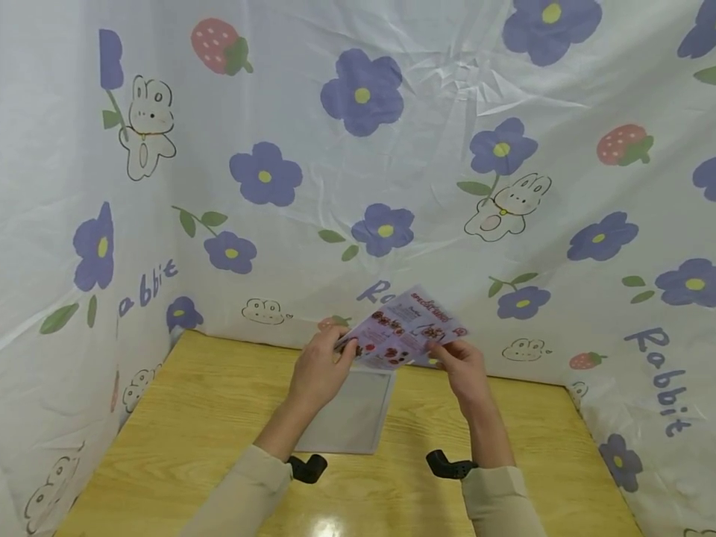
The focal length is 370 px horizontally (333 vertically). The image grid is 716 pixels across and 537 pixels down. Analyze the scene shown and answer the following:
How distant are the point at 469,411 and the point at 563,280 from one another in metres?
0.385

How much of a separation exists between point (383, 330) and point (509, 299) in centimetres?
33.5

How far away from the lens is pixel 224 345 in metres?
0.885

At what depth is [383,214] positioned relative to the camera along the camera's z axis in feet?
2.083

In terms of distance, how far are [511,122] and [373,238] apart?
29.7 centimetres

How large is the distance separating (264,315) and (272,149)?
41.2 centimetres

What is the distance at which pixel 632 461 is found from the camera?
0.717m

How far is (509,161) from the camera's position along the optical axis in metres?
0.558

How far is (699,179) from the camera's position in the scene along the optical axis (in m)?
0.586

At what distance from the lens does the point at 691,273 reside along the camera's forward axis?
68.1 cm

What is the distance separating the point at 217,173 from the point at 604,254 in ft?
2.366

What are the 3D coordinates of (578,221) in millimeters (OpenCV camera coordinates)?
(395, -94, 648)

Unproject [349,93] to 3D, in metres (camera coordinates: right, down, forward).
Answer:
(-0.012, -0.275, 0.519)

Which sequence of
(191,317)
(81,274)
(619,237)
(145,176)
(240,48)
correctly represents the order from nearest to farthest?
(81,274), (240,48), (145,176), (619,237), (191,317)

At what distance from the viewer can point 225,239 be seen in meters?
0.697

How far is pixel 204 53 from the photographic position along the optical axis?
1.640ft

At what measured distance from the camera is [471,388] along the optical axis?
533mm

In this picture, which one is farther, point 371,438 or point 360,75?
point 371,438

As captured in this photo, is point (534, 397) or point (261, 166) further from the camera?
point (534, 397)

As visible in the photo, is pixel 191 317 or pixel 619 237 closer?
pixel 619 237

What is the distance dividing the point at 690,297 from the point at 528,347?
323 mm

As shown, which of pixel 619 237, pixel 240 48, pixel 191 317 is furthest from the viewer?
pixel 191 317

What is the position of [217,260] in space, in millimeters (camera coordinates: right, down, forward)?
(-278, -17, 732)
